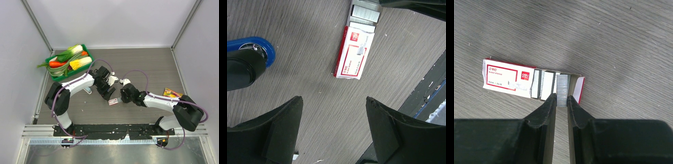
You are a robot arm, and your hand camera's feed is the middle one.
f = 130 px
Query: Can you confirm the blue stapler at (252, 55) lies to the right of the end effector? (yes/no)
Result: No.
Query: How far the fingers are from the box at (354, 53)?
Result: Measured from the fingertips, the box at (354, 53) is 3 inches away.
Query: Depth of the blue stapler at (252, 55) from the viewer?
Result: The distance between the lens and the blue stapler at (252, 55) is 4 inches.
